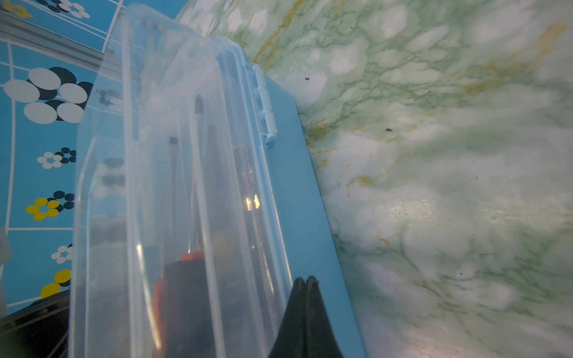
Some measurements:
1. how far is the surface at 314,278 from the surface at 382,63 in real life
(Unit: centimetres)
Approximately 14.7 centimetres.
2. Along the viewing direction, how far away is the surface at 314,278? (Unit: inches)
Roughly 3.5 inches from the viewpoint.
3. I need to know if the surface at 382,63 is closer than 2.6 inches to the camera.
No
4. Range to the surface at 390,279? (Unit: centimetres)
Approximately 13.8 centimetres.
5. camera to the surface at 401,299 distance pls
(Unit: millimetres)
Maybe 133 millimetres.
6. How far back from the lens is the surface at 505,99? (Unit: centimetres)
Depth: 11.0 centimetres.
